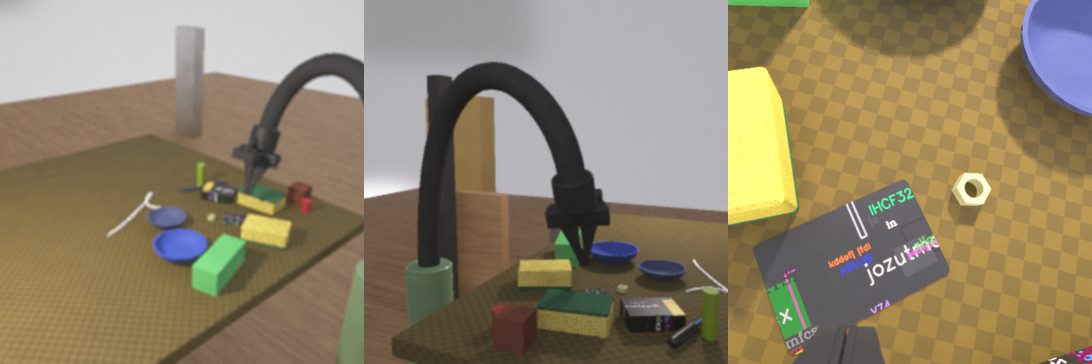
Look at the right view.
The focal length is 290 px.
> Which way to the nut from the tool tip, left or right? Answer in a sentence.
Relative to the end effector, the nut falls on the right.
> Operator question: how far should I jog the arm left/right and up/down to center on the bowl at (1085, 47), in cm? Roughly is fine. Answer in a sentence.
To point right at the bowl at (1085, 47), I need to shift 14 cm right and 12 cm up.
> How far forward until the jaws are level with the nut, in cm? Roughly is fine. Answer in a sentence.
The forward distance from the fingertips along the tool axis to the nut is 8 cm.
